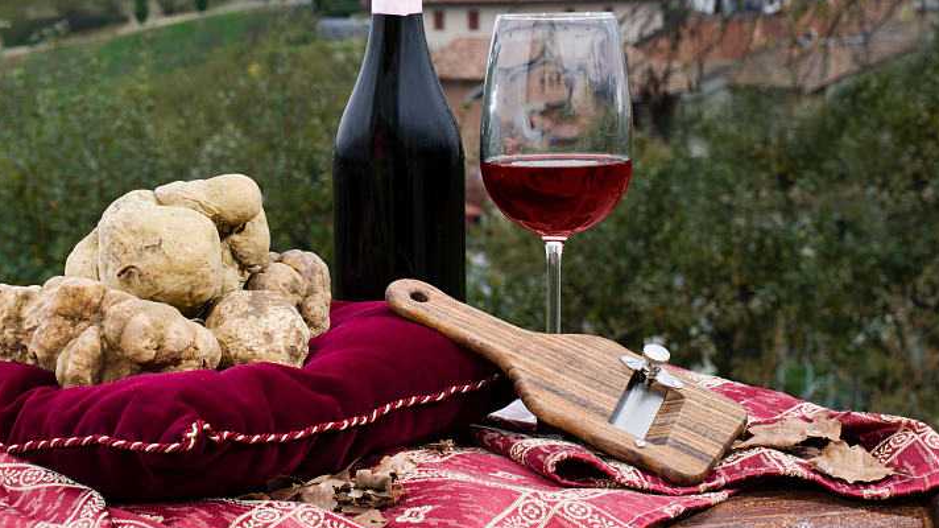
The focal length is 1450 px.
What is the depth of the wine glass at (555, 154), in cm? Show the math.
Endpoints: (555, 12), (555, 333)
True span ≈ 29.3 cm
Span in the image = 333 − 12 = 321 px
Distance from the camera = focal length × true span ÷ span in the image = 1450 × 29.3 ÷ 321 = 132.4 cm
